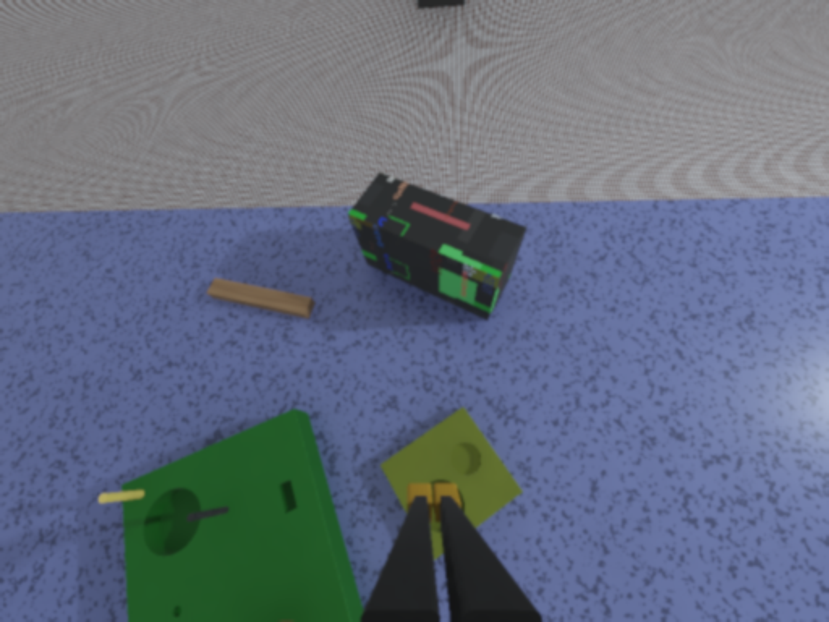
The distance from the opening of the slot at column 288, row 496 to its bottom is 0.9 centimeters.
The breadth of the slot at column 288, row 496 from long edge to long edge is 1.0 centimeters.
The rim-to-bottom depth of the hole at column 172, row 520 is 1.6 centimeters.
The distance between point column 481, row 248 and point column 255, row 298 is 24.0 centimeters.
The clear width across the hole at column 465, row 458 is 2.5 centimeters.
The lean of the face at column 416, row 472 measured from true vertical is 90°.
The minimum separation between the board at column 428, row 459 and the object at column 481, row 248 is 8.8 centimeters.
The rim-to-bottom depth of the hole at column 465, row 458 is 0.5 centimeters.
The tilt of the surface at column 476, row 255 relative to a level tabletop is 0°.
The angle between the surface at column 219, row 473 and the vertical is 90°.
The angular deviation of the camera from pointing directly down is 24°.
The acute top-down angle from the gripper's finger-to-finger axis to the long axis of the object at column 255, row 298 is 14°.
